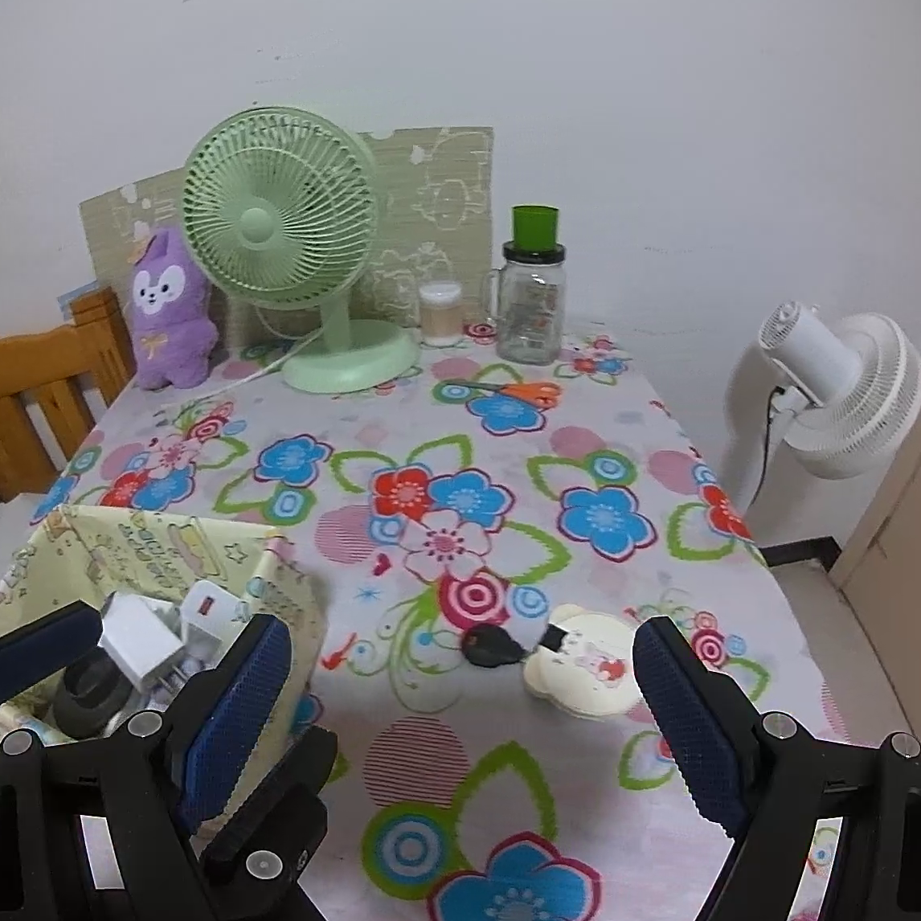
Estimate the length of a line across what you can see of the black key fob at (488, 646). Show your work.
True size ≈ 3.3 cm
Edge pixels: (469, 629), (506, 664)
Apparent size = sqrt((506 - 469)^2 + (664 - 629)^2) = 51 px
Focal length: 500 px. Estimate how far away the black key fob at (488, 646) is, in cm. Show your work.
Distance = focal length * true size / apparent size = 500 * 3.3 / 51 = 32.4 cm
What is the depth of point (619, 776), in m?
0.23
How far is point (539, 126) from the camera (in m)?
0.51
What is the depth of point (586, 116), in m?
0.49
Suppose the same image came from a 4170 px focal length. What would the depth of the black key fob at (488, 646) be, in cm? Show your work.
Distance = focal length * true size / apparent size = 4170 * 3.3 / 51 = 269.8 cm
